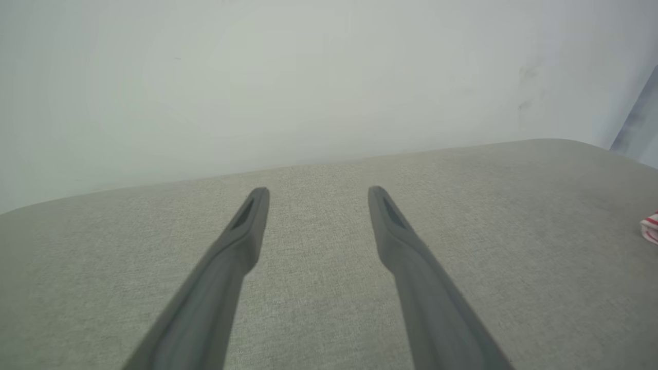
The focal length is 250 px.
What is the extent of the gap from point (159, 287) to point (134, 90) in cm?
44.3

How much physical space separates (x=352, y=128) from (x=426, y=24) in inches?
10.60

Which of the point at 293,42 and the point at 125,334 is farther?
the point at 293,42

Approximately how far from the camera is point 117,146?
1.713 ft

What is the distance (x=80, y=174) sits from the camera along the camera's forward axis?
536 millimetres

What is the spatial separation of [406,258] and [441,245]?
0.201 metres

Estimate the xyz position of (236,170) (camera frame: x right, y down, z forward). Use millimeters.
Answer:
(-219, -13, 599)

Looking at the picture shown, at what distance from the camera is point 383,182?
352 mm

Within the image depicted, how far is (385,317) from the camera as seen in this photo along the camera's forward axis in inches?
7.28

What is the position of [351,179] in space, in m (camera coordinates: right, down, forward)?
(0.033, 0.004, 0.364)

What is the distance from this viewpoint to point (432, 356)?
5.3 centimetres

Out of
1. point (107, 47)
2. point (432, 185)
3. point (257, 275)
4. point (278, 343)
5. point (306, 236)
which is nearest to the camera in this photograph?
point (278, 343)

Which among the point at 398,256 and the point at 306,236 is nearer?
the point at 398,256

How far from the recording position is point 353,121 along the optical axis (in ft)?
1.975

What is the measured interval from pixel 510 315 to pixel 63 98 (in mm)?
750

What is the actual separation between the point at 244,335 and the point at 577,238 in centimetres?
32.9

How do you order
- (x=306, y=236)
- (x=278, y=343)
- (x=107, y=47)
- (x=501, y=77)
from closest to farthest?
(x=278, y=343) < (x=306, y=236) < (x=107, y=47) < (x=501, y=77)

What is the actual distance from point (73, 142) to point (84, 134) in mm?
31

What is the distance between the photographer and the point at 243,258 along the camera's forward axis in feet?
0.263

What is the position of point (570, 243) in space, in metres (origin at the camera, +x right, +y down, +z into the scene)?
(0.243, 0.068, 0.242)

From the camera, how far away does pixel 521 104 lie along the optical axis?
0.686m

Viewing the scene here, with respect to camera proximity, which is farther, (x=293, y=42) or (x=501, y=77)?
(x=501, y=77)

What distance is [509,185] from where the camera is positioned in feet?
1.108
